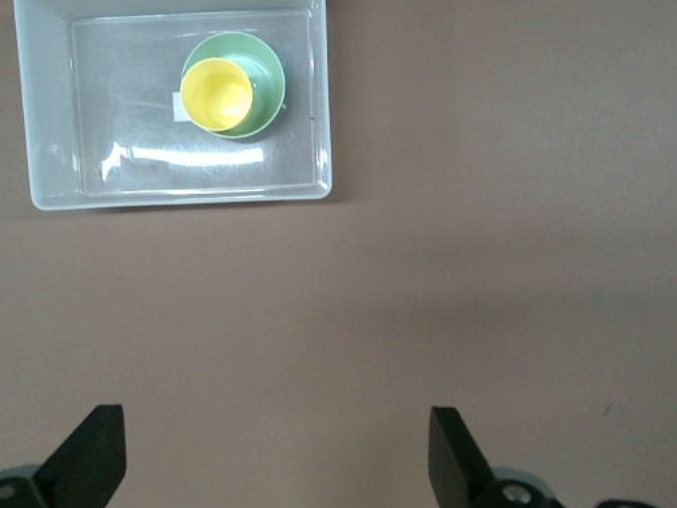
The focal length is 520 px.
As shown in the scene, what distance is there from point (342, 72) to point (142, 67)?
247mm

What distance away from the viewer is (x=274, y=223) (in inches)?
25.50

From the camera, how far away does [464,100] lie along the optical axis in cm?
64.2

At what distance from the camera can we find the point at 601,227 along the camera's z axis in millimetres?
672

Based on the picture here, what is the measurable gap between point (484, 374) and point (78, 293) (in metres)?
0.534

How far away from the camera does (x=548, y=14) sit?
0.635 meters

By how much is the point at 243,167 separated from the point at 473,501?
56.9 centimetres

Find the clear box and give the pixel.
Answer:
[46,88]

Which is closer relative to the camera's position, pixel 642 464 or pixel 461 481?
pixel 461 481

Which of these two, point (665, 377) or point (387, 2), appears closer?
point (387, 2)

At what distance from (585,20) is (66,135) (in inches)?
25.49

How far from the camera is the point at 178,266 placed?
647 mm

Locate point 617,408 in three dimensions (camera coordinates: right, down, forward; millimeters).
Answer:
(368, 203, 704)

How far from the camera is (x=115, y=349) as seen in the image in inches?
25.77

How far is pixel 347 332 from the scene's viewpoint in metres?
0.670

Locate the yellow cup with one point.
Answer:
[214,94]

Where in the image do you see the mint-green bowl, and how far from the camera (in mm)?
[265, 66], 599 mm

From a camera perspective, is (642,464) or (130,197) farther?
(642,464)

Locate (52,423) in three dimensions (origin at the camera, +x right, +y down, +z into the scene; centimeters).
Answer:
(-37.6, 22.3, 66.2)

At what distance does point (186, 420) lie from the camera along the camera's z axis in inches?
26.44
